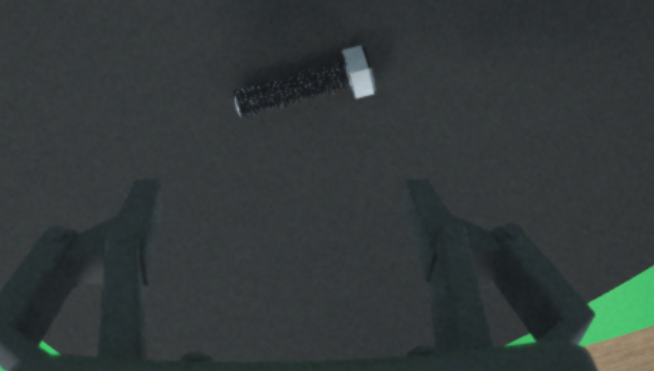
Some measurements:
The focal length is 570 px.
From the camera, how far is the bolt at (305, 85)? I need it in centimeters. Approximately 17.6 cm.
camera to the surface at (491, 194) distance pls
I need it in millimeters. Approximately 228 mm.
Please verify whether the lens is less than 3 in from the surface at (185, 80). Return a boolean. False
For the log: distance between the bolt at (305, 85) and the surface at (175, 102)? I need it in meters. Approximately 0.046 m.
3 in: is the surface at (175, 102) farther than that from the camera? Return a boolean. True
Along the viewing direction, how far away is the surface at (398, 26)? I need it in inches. Approximately 7.0 in.
